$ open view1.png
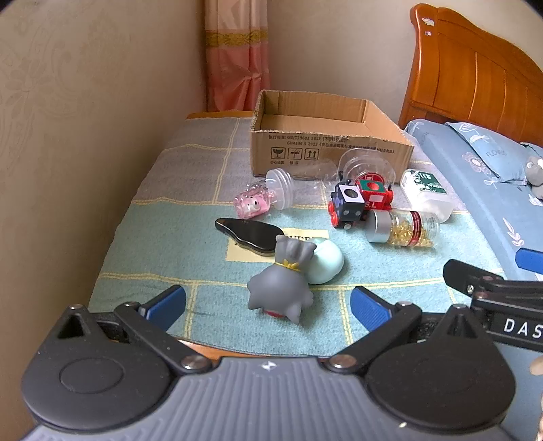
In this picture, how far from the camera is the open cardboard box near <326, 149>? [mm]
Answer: 335 millimeters
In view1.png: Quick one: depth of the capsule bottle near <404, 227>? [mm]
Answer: 261 millimeters
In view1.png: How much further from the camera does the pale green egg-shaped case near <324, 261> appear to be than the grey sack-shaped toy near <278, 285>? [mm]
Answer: 38 millimeters
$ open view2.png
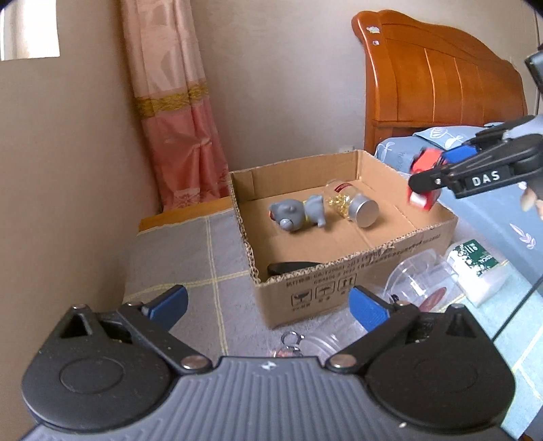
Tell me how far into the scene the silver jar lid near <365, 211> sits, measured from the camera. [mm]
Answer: 311 millimeters
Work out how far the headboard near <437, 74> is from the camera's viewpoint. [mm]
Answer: 860 millimeters
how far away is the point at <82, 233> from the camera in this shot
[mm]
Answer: 311 millimeters
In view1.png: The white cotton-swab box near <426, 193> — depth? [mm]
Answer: 300 millimeters
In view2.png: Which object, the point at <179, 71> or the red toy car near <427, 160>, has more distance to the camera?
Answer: the point at <179, 71>
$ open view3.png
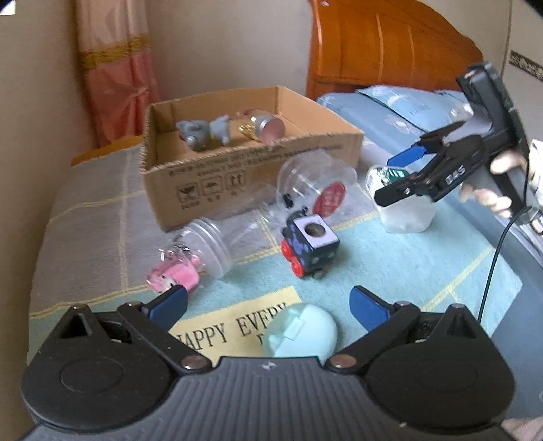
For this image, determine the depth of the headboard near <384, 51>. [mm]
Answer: 919 millimeters
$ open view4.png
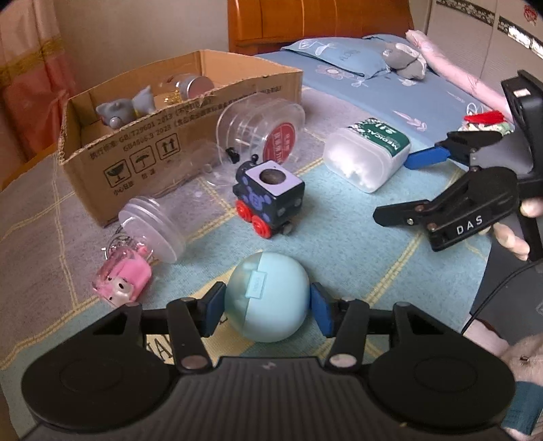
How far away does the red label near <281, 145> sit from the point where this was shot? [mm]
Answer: 206 millimeters
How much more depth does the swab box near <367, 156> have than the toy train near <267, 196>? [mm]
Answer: 48 millimeters
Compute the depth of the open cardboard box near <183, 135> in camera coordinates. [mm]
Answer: 192 millimeters
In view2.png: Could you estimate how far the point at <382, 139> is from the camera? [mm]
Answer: 979 millimeters
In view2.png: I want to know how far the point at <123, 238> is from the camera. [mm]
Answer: 463 millimeters
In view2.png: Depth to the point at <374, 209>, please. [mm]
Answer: 313 millimeters
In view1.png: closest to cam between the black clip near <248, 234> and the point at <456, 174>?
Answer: the black clip near <248, 234>
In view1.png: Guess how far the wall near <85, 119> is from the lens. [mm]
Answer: 277 millimeters
